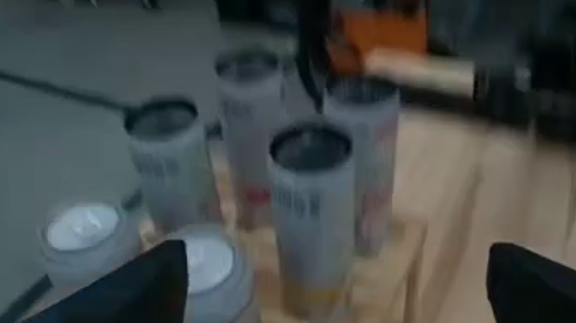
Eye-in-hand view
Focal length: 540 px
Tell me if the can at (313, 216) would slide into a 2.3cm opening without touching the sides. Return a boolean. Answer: false
